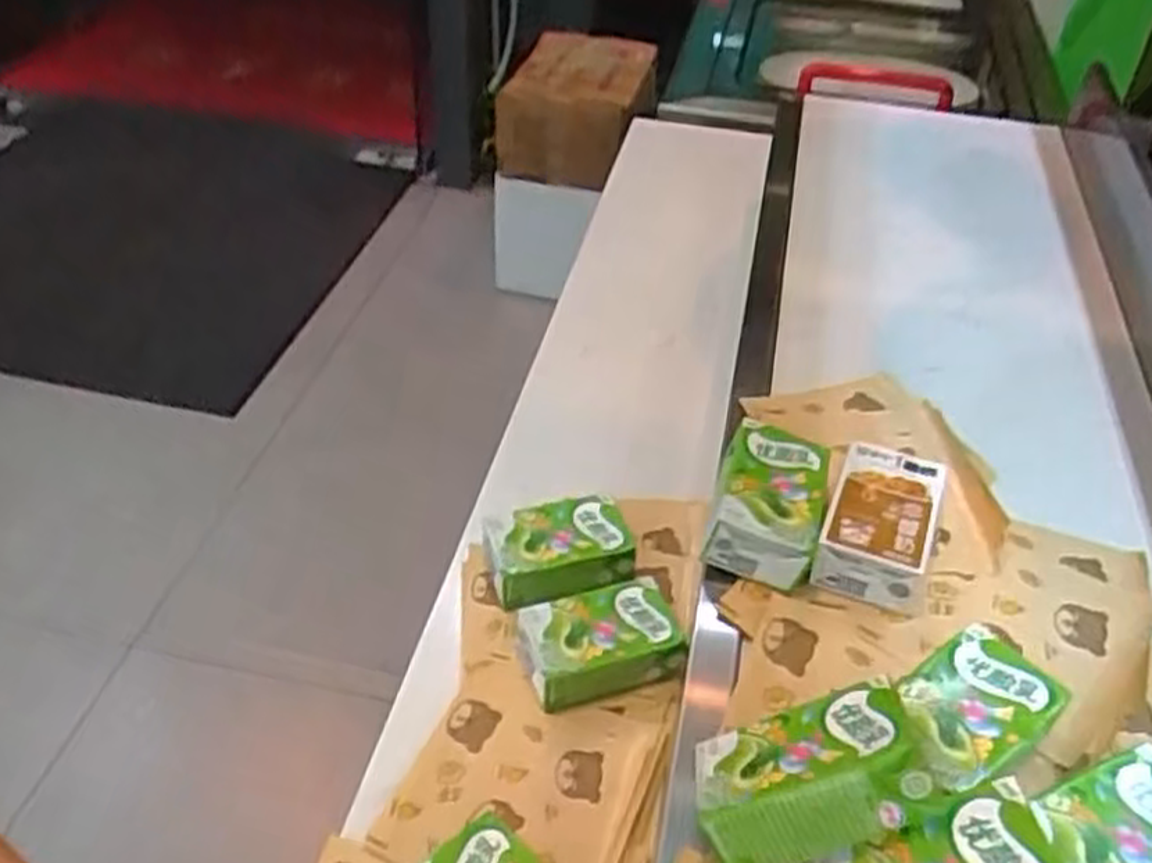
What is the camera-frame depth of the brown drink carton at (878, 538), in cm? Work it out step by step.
Edge pixels: (901, 452), (860, 602)
Physical span parallel to the image plane ≈ 10.3 cm
Apparent span = √((901 − 860)² + (602 − 452)²) = 156 px
Focal length ≈ 1030 px
Depth = focal length × physical span ÷ apparent span = 1030 × 10.3 ÷ 156 = 68.0 cm
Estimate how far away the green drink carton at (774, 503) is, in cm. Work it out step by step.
Edge pixels: (788, 433), (748, 579)
Physical span parallel to the image plane ≈ 10.1 cm
Apparent span = √((788 − 748)² + (579 − 433)²) = 151 px
Depth = focal length × physical span ÷ apparent span = 1030 × 10.1 ÷ 151 = 68.9 cm
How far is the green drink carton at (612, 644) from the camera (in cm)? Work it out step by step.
Edge pixels: (526, 664), (677, 620)
Physical span parallel to the image plane ≈ 11.5 cm
Apparent span = √((677 − 526)² + (664 − 620)²) = 157 px
Depth = focal length × physical span ÷ apparent span = 1030 × 11.5 ÷ 157 = 75.4 cm
